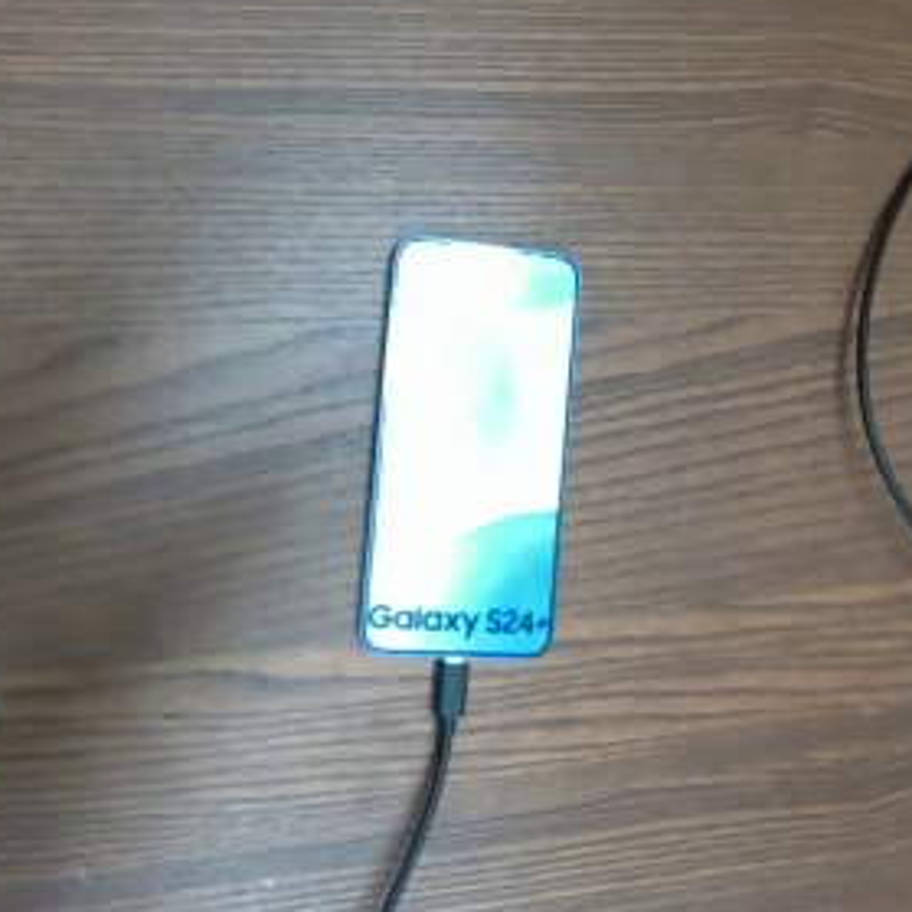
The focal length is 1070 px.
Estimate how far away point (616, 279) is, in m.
0.442
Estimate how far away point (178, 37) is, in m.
0.401
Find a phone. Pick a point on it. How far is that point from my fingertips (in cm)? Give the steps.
Where the fingertips would meet: pixel (469, 707), depth ≈ 9.5 cm
Phone: pixel (482, 328), depth ≈ 41.6 cm
Forward = object depth - fingertip depth = 41.6 - 9.5 = 32.1 cm
Right of the fingertips ≈ 0.2 cm
Down from the fingertips ≈ -3.5 cm
Distance = √(forward² + right² + down²) = √(32.1² + 0.2² + (-3.5)²) = 32.3 cm
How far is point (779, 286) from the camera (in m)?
0.462
